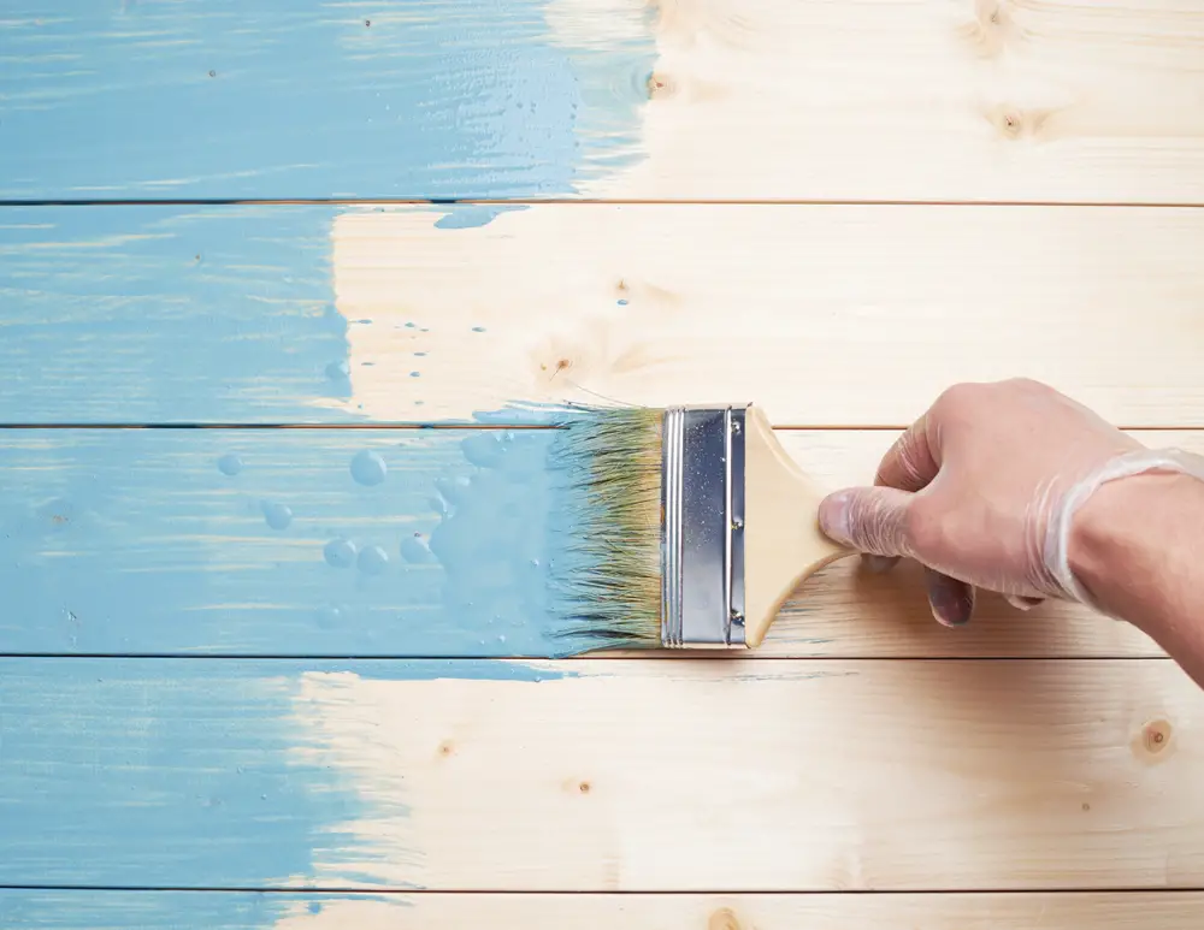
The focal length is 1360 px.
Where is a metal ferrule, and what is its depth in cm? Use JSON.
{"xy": [702, 527], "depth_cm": 56.7}
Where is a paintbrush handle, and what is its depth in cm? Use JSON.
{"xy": [778, 528], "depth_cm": 56.8}
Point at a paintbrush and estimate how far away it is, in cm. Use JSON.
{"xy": [679, 527], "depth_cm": 56.9}
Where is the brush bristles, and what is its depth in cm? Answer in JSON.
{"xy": [609, 528], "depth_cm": 58.9}
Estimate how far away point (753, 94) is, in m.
0.623
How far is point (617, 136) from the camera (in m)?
0.623
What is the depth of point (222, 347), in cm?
61.7
